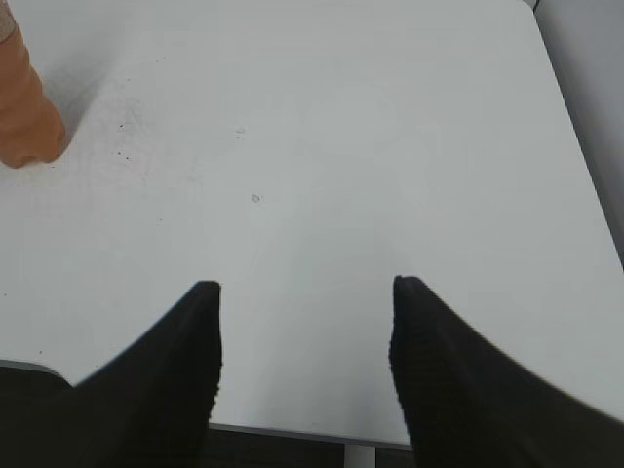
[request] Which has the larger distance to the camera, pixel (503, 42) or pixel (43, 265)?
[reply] Pixel (503, 42).
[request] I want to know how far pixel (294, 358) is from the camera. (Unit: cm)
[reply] Approximately 33.5 cm.
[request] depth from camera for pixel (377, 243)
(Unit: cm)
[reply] Approximately 39.9 cm.
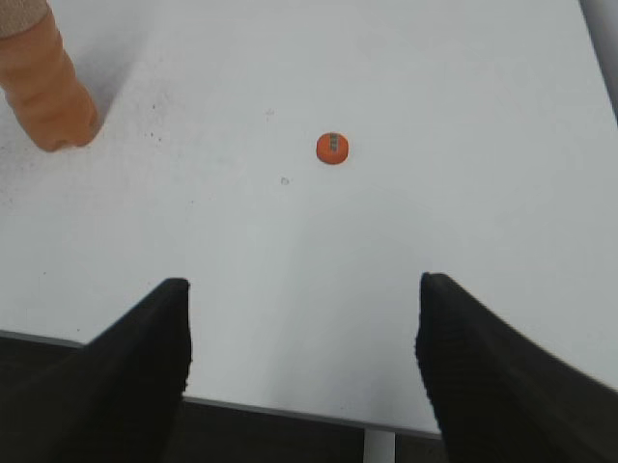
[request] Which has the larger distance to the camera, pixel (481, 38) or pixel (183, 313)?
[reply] Pixel (481, 38).
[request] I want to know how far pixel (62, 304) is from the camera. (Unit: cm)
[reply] Approximately 34.1 cm.
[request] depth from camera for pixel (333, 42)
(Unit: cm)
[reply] Approximately 52.3 cm.
